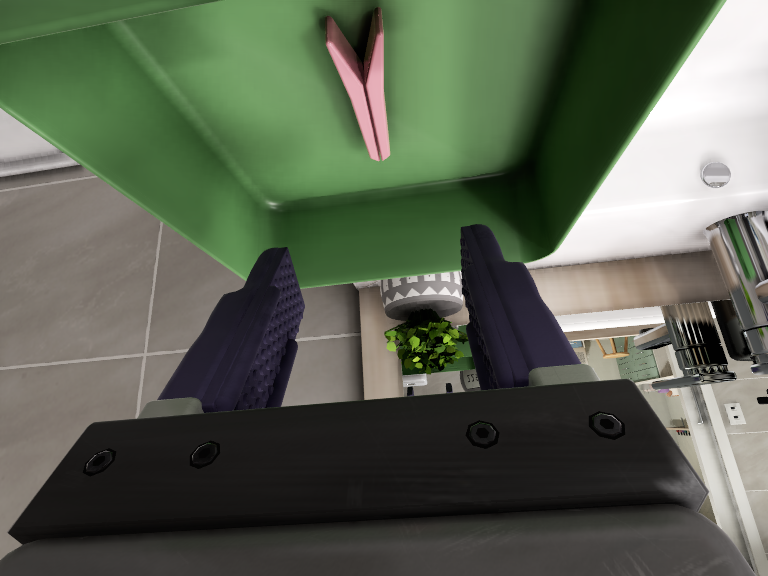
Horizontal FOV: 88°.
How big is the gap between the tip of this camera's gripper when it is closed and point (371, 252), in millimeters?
129

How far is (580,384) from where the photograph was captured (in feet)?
0.212

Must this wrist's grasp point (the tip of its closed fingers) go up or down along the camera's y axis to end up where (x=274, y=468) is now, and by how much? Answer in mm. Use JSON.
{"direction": "down", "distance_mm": 34}

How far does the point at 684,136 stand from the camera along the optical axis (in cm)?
36.1

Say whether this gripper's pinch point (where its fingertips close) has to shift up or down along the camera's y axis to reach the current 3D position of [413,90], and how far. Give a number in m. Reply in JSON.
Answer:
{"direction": "up", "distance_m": 0.094}

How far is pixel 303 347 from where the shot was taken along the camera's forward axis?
0.504 meters

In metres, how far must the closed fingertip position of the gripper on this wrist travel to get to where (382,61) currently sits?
0.089

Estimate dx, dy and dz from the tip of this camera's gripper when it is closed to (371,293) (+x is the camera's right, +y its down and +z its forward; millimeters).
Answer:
(-13, 14, 341)

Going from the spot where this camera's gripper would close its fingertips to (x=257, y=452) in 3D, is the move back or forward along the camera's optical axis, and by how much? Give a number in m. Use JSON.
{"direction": "back", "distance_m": 0.091}

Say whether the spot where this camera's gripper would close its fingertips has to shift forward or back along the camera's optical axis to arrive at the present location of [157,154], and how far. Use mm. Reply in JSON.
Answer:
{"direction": "forward", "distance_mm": 28}

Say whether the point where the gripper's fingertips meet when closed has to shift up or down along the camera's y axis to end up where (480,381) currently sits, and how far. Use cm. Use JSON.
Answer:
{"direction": "down", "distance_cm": 3.4}

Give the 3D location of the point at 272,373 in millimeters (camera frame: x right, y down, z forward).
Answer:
(-33, 25, 119)

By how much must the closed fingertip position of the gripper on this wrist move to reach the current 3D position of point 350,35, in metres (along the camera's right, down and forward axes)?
(-0.012, -0.103, 0.021)

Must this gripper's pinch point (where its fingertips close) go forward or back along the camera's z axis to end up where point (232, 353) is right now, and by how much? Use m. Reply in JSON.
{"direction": "back", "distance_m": 0.054}

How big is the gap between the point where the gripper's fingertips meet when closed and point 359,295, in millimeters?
344

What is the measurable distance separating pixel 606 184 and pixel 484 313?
1.095 feet

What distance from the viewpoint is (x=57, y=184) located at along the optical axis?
646mm

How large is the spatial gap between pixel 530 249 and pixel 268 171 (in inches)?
7.07

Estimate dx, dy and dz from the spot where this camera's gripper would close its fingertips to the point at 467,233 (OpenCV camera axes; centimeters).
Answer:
(3.1, -1.1, -1.6)

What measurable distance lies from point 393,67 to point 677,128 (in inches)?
12.38
